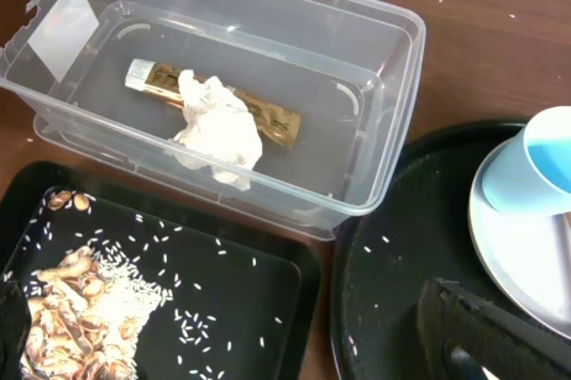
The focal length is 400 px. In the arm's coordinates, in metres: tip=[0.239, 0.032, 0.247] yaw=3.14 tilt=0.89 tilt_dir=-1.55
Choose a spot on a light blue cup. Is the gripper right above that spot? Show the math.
Light blue cup: pixel (551, 157)
Spot straight below the gripper: (231, 330)
Offset right in the image ≈ 0.262 m
Offset up in the image ≈ 0.131 m
Image right, in the arm's axes = (cos(yaw), sin(yaw)) = (cos(3.14), sin(3.14)) = (-1.000, 0.002)
Image up, in the arm's axes = (-sin(yaw), cos(yaw)) = (-0.002, -1.000)
Move = offset right · image right + offset up · image up = 0.262 · (-1.000, 0.002) + 0.131 · (-0.002, -1.000) = (-0.262, -0.130) m
New position = tip + move = (0.239, 0.032) + (-0.262, -0.130) = (-0.023, -0.098) m
Length of the move = √((-0.262)² + (-0.130)²) = 0.292 m
Lined up (within 0.02 m)? 0.292 ≥ 0.02, so no
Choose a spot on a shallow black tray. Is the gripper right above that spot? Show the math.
Shallow black tray: pixel (249, 294)
Spot straight below the gripper: (231, 330)
Offset right in the image ≈ 0.014 m
Offset up in the image ≈ 0.029 m
Image right, in the arm's axes = (cos(yaw), sin(yaw)) = (cos(3.14), sin(3.14)) = (-1.000, 0.002)
Image up, in the arm's axes = (-sin(yaw), cos(yaw)) = (-0.002, -1.000)
Move = offset right · image right + offset up · image up = 0.014 · (-1.000, 0.002) + 0.029 · (-0.002, -1.000) = (-0.014, -0.029) m
New position = tip + move = (0.239, 0.032) + (-0.014, -0.029) = (0.225, 0.003) m
Length of the move = √((-0.014)² + (-0.029)²) = 0.032 m
Lined up (within 0.02 m)? 0.032 ≥ 0.02, so no
